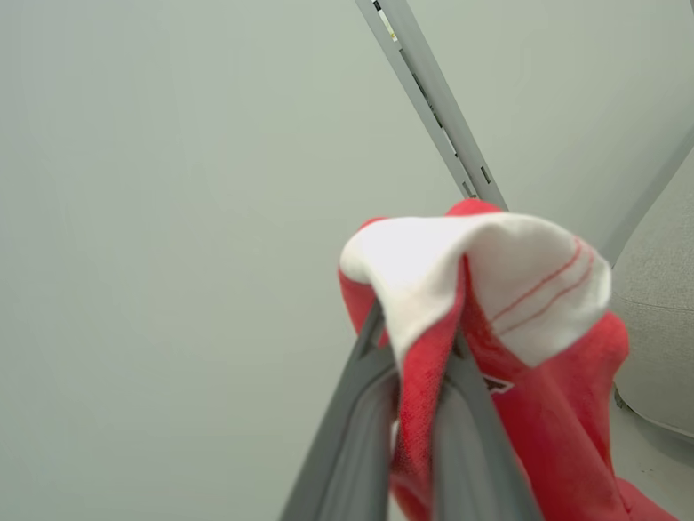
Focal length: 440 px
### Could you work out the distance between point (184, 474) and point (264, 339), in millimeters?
196 mm.

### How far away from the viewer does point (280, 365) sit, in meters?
0.621 m.

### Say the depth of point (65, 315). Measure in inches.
19.7 in.

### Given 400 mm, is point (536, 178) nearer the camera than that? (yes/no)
No.

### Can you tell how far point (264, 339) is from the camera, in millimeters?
608 mm.

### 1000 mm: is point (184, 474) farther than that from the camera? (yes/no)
No.

